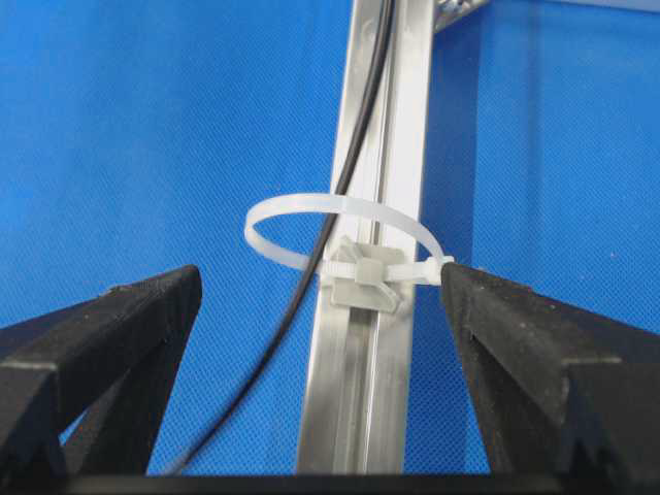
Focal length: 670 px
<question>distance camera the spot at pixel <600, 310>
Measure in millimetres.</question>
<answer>229 mm</answer>
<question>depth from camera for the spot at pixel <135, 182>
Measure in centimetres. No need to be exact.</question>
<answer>25 cm</answer>
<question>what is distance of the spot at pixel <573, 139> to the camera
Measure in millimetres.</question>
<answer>256 mm</answer>
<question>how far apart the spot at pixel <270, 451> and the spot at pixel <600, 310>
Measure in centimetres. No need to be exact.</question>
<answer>12 cm</answer>
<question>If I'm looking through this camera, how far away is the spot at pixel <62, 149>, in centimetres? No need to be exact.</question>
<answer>25 cm</answer>
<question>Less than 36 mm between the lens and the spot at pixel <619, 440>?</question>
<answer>nope</answer>
